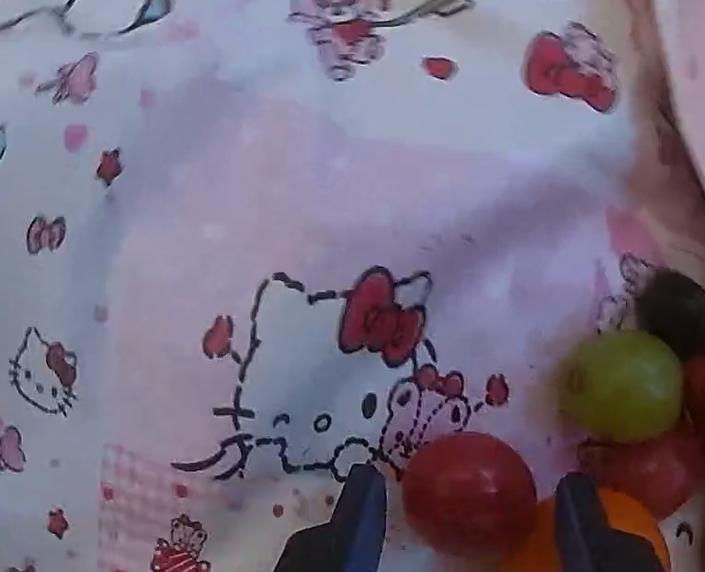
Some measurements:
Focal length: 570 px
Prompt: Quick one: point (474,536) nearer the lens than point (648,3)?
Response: Yep.

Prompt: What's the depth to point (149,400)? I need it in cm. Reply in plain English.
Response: Roughly 11.6 centimetres from the viewpoint.

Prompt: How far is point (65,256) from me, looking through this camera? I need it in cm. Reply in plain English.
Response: Around 11.0 centimetres.

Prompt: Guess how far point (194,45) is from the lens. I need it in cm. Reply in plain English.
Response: About 12.0 centimetres.

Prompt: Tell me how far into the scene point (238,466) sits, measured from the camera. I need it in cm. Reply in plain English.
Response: Around 12.0 centimetres.

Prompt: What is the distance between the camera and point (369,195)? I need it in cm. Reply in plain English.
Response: Close to 12.1 centimetres.

